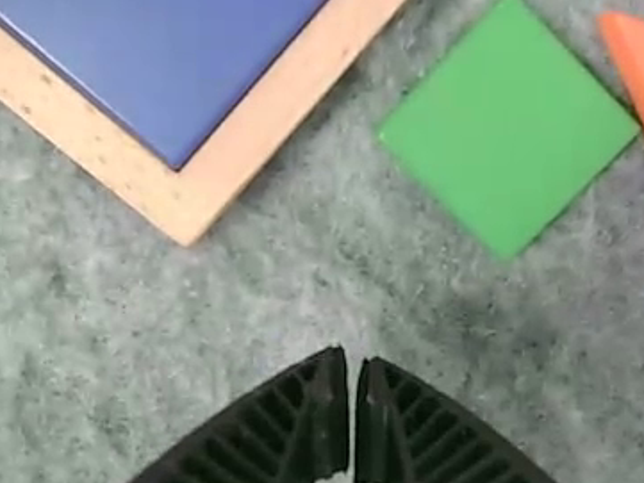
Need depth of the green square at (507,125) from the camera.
14.5 cm
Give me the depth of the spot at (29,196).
15.5 cm
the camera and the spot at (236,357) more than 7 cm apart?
Yes
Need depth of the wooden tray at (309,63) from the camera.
14.5 cm
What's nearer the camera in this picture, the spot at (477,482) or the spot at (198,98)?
The spot at (477,482)
